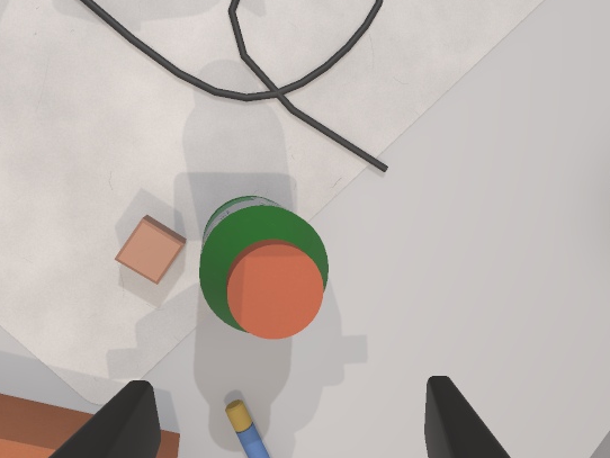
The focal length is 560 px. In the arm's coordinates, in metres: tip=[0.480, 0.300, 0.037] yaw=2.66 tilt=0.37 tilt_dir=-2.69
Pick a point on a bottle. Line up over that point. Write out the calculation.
Bottle: at (265, 269)
Spot straight below the gripper: (260, 315)
Error right in the picture ~ 0.002 m
Error up in the picture ~ 0.014 m
Picture right, in the arm's axes = (cos(yaw), sin(yaw)) = (cos(2.66), sin(2.66)) = (-0.886, 0.463)
Picture up, in the arm's axes = (-sin(yaw), cos(yaw)) = (-0.463, -0.886)
Move = error right * picture right + error up * picture up = 0.002 * (-0.886, 0.463) + 0.014 * (-0.463, -0.886) = (-0.008, -0.011) m
New position = tip + move = (0.480, 0.300) + (-0.008, -0.011) = (0.472, 0.289) m
Length of the move = sqrt((-0.008)**2 + (-0.011)**2) = 0.014 m
Already lined up (within 0.02 m)? 0.014 < 0.02, so yes
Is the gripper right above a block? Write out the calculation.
Block: at (151, 249)
Spot straight below the gripper: (260, 315)
Error right in the picture ~ -0.042 m
Error up in the picture ~ 0.009 m
Picture right, in the arm's axes = (cos(yaw), sin(yaw)) = (cos(2.66), sin(2.66)) = (-0.886, 0.463)
Picture up, in the arm's axes = (-sin(yaw), cos(yaw)) = (-0.463, -0.886)
Move = error right * picture right + error up * picture up = -0.042 * (-0.886, 0.463) + 0.009 * (-0.463, -0.886) = (0.033, -0.027) m
New position = tip + move = (0.480, 0.300) + (0.033, -0.027) = (0.513, 0.273) m
Length of the move = sqrt(0.033**2 + (-0.027)**2) = 0.043 m
Lined up (within 0.02 m)? 0.043 >= 0.02, so no
